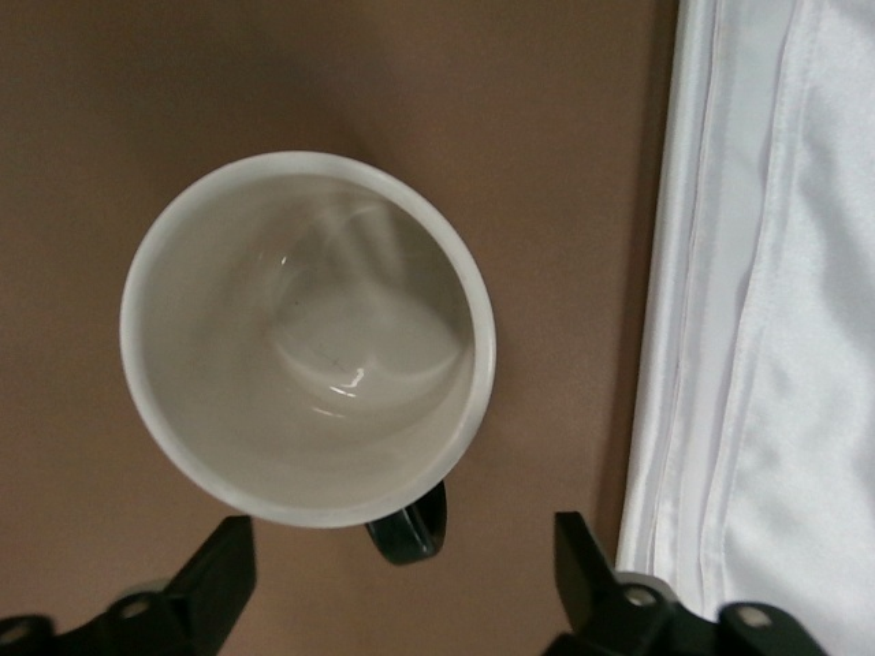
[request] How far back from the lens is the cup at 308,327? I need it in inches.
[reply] 8.1
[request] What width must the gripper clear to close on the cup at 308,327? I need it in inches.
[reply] 3.7
